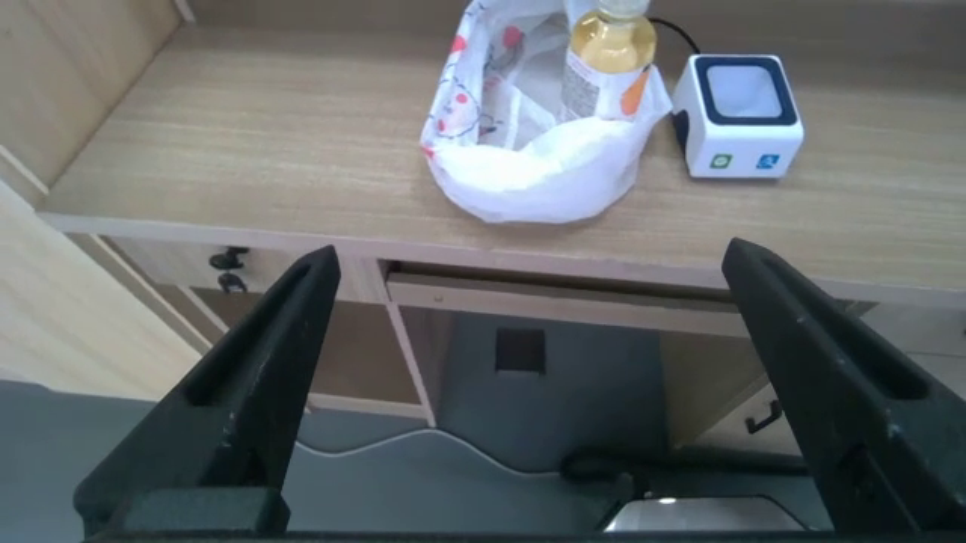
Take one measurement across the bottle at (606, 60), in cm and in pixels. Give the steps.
Actual size ≈ 6.6 cm
Opposite edges: (567, 56), (650, 66)
Size in pixels = √((650 − 567)² + (66 − 56)²) = 84 px
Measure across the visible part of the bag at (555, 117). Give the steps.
Actual size ≈ 20.2 cm
Opposite edges: (442, 76), (642, 149)
Size in pixels = √((642 − 442)² + (149 − 76)²) = 213 px
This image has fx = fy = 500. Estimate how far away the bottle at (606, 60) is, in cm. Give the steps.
Depth = focal length × actual size / size in pixels = 500 × 6.6 / 84 = 39.3 cm
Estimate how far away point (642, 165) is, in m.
0.50
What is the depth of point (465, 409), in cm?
109.3
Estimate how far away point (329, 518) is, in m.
0.98
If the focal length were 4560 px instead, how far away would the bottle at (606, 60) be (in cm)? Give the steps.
Depth = focal length × actual size / size in pixels = 4560 × 6.6 / 84 = 358.3 cm
